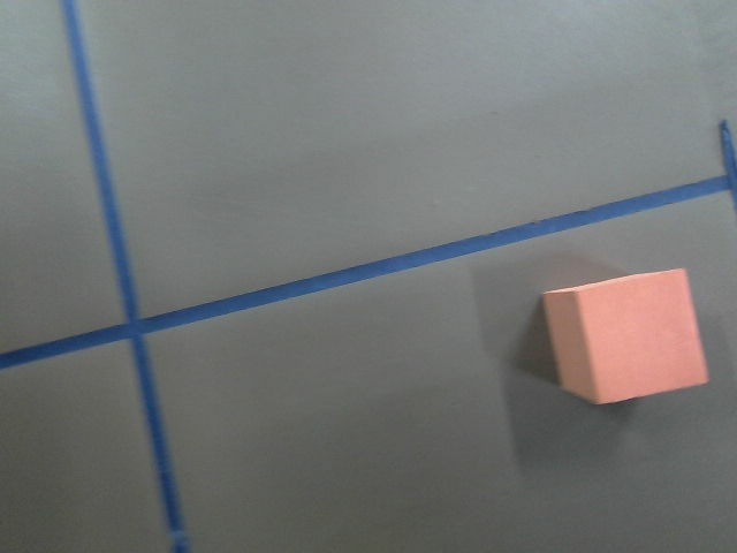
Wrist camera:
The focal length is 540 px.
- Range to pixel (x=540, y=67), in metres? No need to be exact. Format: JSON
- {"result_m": 0.35}
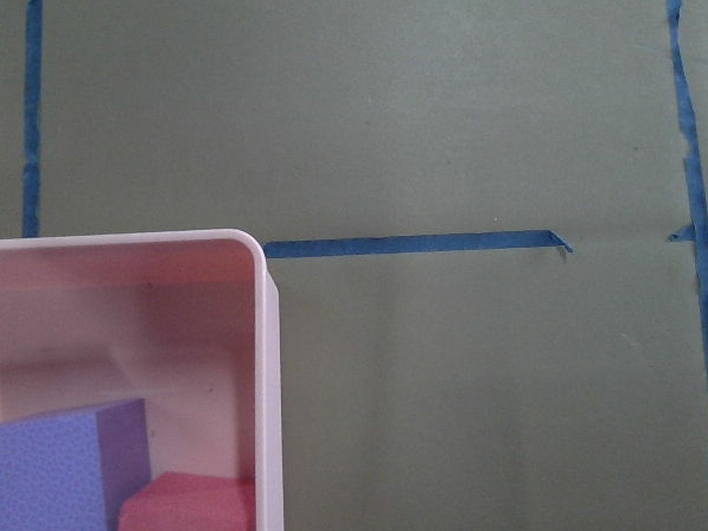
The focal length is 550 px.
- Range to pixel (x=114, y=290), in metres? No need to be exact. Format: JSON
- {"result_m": 0.32}
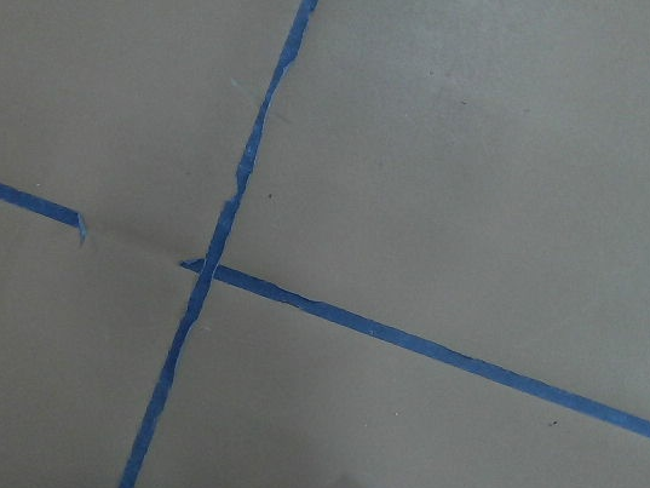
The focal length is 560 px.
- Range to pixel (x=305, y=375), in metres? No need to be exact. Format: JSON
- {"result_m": 0.36}
